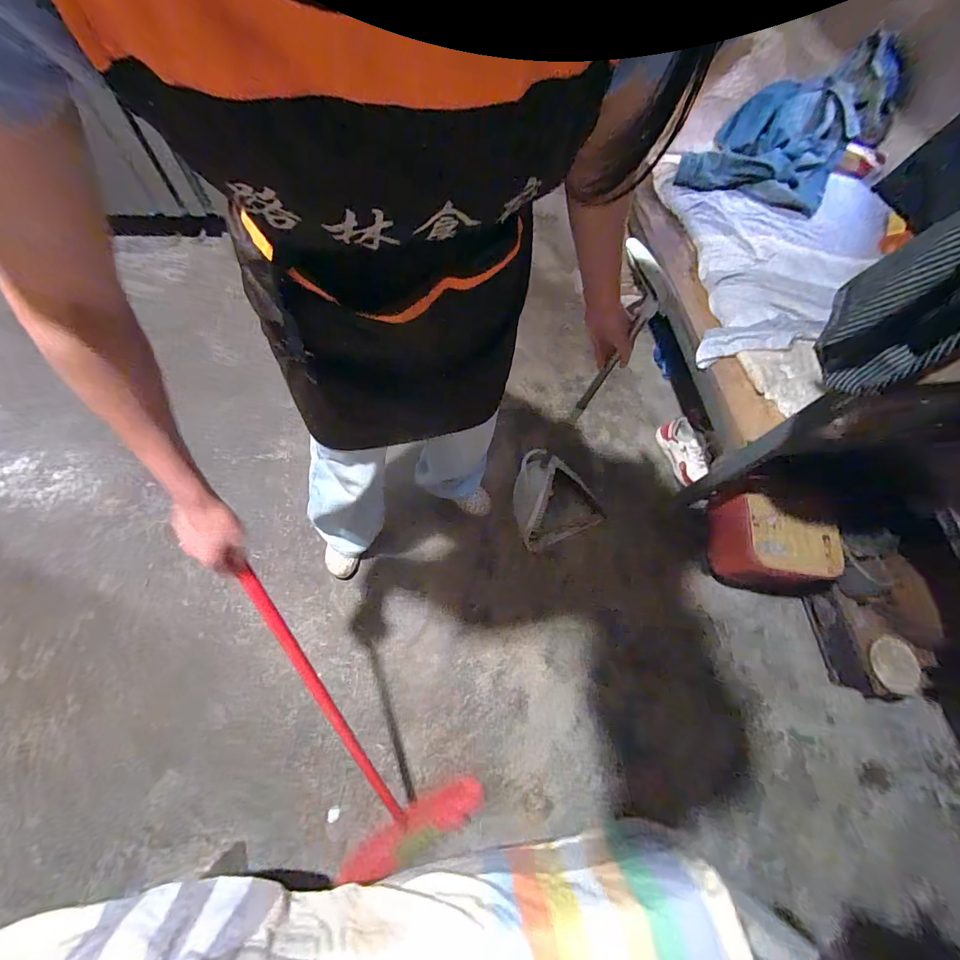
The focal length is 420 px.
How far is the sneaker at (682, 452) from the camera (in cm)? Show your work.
Edges: (669, 422), (700, 479)
Physical span parallel to the image plane ~ 21.8 cm
Span in pixels = sqrt((700 - 669)**2 + (479 - 422)**2) = 65 px
Depth = focal length * physical span / span in pixels = 420 * 21.8 / 65 = 140.9 cm
